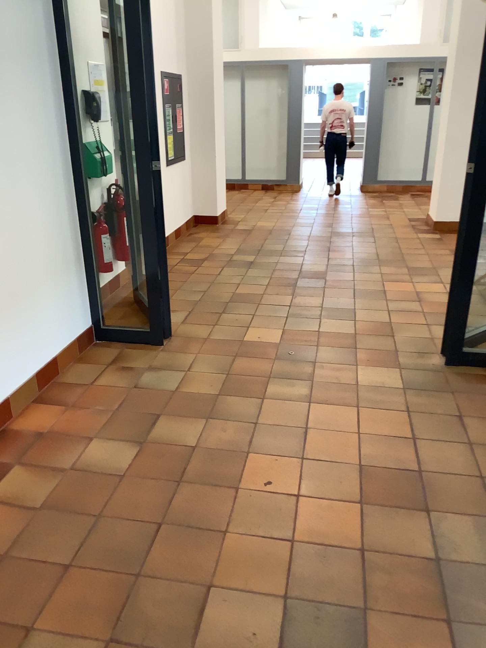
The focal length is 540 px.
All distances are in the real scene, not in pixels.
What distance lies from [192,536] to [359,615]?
0.64 meters

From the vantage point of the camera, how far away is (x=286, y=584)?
1.78m

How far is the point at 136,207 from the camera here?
329 cm

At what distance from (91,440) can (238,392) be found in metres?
0.84

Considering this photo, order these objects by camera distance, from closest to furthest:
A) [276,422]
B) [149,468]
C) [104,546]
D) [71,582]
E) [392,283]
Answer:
[71,582] < [104,546] < [149,468] < [276,422] < [392,283]

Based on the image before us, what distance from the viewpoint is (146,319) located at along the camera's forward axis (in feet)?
12.1

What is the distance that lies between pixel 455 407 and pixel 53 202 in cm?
246

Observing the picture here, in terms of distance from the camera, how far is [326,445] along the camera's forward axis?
99.2 inches

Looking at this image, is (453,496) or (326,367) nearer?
(453,496)

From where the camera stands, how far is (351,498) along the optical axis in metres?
2.17

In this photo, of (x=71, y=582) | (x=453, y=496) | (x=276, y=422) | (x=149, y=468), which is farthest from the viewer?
(x=276, y=422)

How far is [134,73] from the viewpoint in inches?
119

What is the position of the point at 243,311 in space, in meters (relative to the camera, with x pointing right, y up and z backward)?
(0.01, 0.04, -4.18)

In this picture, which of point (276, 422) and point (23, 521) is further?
point (276, 422)

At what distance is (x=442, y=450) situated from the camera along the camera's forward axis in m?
2.46

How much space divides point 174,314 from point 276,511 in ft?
7.40

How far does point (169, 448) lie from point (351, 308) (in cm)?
217

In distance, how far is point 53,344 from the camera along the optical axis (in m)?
3.15

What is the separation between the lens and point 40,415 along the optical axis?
2775 mm

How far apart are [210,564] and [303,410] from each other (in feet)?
3.65

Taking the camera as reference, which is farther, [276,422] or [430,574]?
[276,422]

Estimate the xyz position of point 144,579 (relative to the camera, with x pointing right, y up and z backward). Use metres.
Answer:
(-0.33, -0.88, -1.80)

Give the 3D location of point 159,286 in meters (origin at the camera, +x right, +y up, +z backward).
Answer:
(-0.55, 0.21, -3.58)
